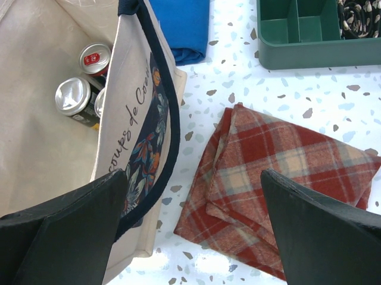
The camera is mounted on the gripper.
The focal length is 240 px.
Is the cans seen at column 72, row 95 set back farther from the camera than point column 223, row 203? Answer: No
Tell me the distance between the camera and point column 284, row 33. In centimeters, please. Answer: About 44.3 centimeters
Compute the norm of the vector from point column 284, row 33 to point column 157, row 161. In centimeters, please. Answer: About 34.2 centimeters
Camera-to-point column 310, row 94 range? In centimeters, please. Answer: About 40.8 centimeters
